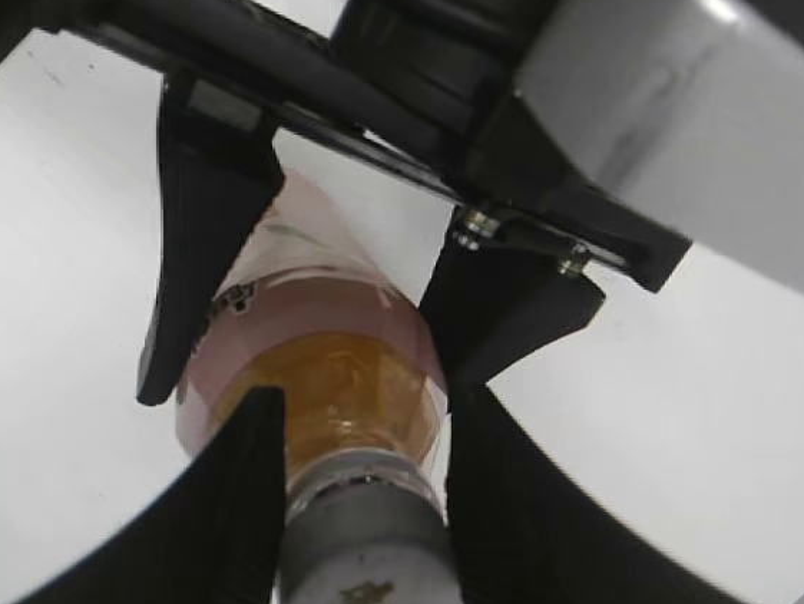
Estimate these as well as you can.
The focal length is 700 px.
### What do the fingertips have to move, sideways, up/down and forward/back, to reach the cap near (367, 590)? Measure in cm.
left by 0.1, then down by 0.4, then back by 2.7

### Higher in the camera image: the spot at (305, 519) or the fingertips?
the fingertips

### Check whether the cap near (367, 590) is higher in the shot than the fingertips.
no

